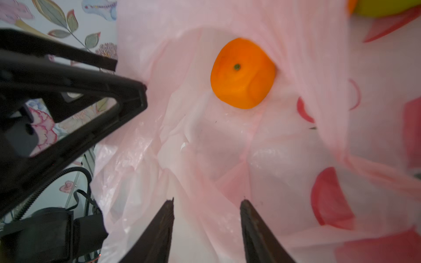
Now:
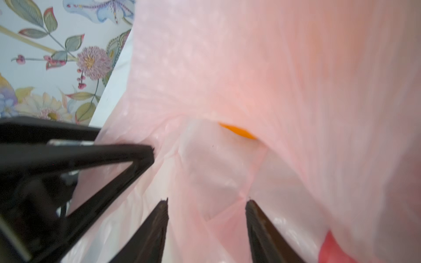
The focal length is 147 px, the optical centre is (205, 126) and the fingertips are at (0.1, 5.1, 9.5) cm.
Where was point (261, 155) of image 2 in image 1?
[257, 121]
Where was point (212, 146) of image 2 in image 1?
[215, 122]
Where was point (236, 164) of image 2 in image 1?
[236, 132]
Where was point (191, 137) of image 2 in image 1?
[197, 119]
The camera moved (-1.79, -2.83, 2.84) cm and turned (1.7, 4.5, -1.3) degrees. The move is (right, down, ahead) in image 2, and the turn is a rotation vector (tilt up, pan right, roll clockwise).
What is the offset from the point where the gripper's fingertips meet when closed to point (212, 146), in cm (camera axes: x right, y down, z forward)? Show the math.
In image 1: (215, 122)
Lens distortion: small, but non-square pixels can throw off triangulation
Estimated depth ≈ 19.5 cm
Right of the camera ≈ 0.9 cm
Down from the camera ≈ 2.5 cm
Offset = (right, down, depth) − fingertips = (0.9, 2.5, 19.5) − (0.1, 5.1, 9.5) = (0.8, -2.6, 10.0) cm
Between the fingers? no
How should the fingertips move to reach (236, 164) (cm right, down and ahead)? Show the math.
In image 1: (236, 132)
Lens distortion: small
Without the rotation = (236, 132) rotated by (-1.7, -4.5, 1.3) degrees = (224, 137)
Parallax in y = 137 − 164 = -27 px
Pixels from centre = 137 − 126 = 11 px
Depth = (focal length × move down − pixels from centre × move ahead) / parallax = (147 × (-2.83) − 11 × 2.84) / (-27) = (-416.01 − 31.24) / (-27) = -447.25 / (-27) = 16.6 cm
Right of the camera ≈ 3.4 cm
Down from the camera ≈ 4.0 cm
Offset = (right, down, depth) − fingertips = (3.4, 4.0, 16.6) − (0.1, 5.1, 9.5) = (3.3, -1.1, 7.1) cm
Between the fingers? no
